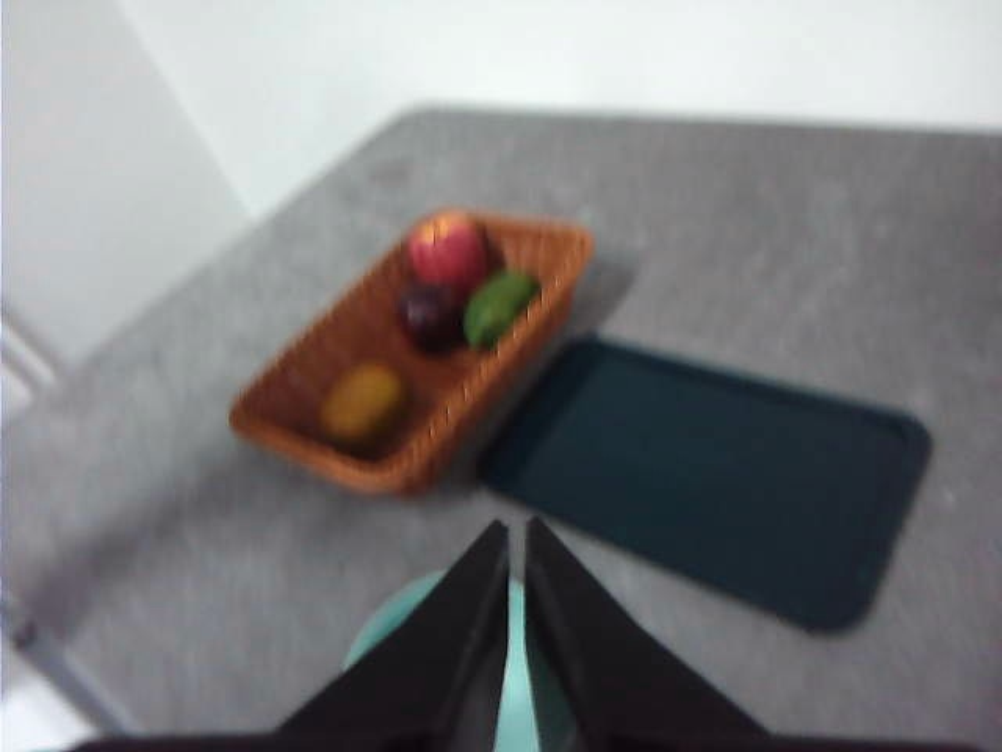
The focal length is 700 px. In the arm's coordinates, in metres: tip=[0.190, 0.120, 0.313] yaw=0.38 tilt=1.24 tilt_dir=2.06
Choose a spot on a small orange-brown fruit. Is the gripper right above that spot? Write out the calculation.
Small orange-brown fruit: pixel (364, 401)
Where the gripper would land: below the picture
Offset right in the picture ~ -0.181 m
Offset up in the picture ~ 0.305 m
Picture right, in the arm's axes = (cos(yaw), sin(yaw)) = (cos(0.38), sin(0.38)) = (0.929, 0.371)
Picture up, in the arm's axes = (-sin(yaw), cos(yaw)) = (-0.371, 0.929)
Move = offset right * picture right + offset up * picture up = -0.181 * (0.929, 0.371) + 0.305 * (-0.371, 0.929) = (-0.281, 0.216) m
Target = tip + move = (0.190, 0.120) + (-0.281, 0.216) = (-0.091, 0.336) m
Distance to move = sqrt((-0.281)**2 + 0.216**2) = 0.354 m
Lined up (within 0.02 m)? 0.354 >= 0.02, so no
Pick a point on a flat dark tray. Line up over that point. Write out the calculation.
Flat dark tray: pixel (711, 478)
Where the gripper would land: below the picture
Offset right in the picture ~ 0.050 m
Offset up in the picture ~ 0.228 m
Picture right, in the arm's axes = (cos(yaw), sin(yaw)) = (cos(0.38), sin(0.38)) = (0.929, 0.371)
Picture up, in the arm's axes = (-sin(yaw), cos(yaw)) = (-0.371, 0.929)
Move = offset right * picture right + offset up * picture up = 0.050 * (0.929, 0.371) + 0.228 * (-0.371, 0.929) = (-0.038, 0.230) m
Target = tip + move = (0.190, 0.120) + (-0.038, 0.230) = (0.152, 0.350) m
Distance to move = sqrt((-0.038)**2 + 0.230**2) = 0.233 m
Already lined up (within 0.02 m)? 0.233 >= 0.02, so no
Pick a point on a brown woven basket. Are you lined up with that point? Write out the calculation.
Brown woven basket: pixel (417, 448)
Where the gripper would land: below the picture
Offset right in the picture ~ -0.133 m
Offset up in the picture ~ 0.248 m
Picture right, in the arm's axes = (cos(yaw), sin(yaw)) = (cos(0.38), sin(0.38)) = (0.929, 0.371)
Picture up, in the arm's axes = (-sin(yaw), cos(yaw)) = (-0.371, 0.929)
Move = offset right * picture right + offset up * picture up = -0.133 * (0.929, 0.371) + 0.248 * (-0.371, 0.929) = (-0.216, 0.181) m
Target = tip + move = (0.190, 0.120) + (-0.216, 0.181) = (-0.026, 0.301) m
Distance to move = sqrt((-0.216)**2 + 0.181**2) = 0.282 m
Lined up (within 0.02 m)? 0.282 >= 0.02, so no
